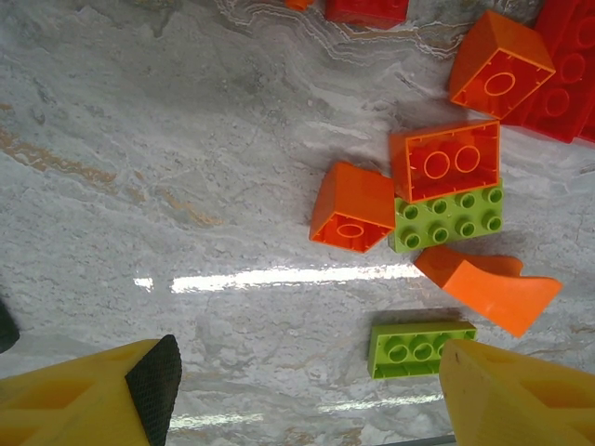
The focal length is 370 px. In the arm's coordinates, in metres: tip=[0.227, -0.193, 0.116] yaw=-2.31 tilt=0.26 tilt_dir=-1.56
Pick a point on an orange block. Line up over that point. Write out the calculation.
Orange block: pixel (354, 208)
Going straight down, the gripper lands at: (268, 238)
Gap right in the picture ≈ 0.037 m
Gap up in the picture ≈ 0.020 m
Picture right, in the arm's axes = (cos(yaw), sin(yaw)) = (cos(-2.31), sin(-2.31)) = (-0.674, -0.739)
Picture up, in the arm's axes = (-sin(yaw), cos(yaw)) = (0.739, -0.674)
Move = gap right * picture right + gap up * picture up = 0.037 * (-0.674, -0.739) + 0.020 * (0.739, -0.674) = (-0.010, -0.041) m
Target = tip + move = (0.227, -0.193) + (-0.010, -0.041) = (0.217, -0.234) m
Length of the move = sqrt((-0.010)^2 + (-0.041)^2) = 0.042 m
Lined up already (within 0.02 m)? 0.042 >= 0.02, so no
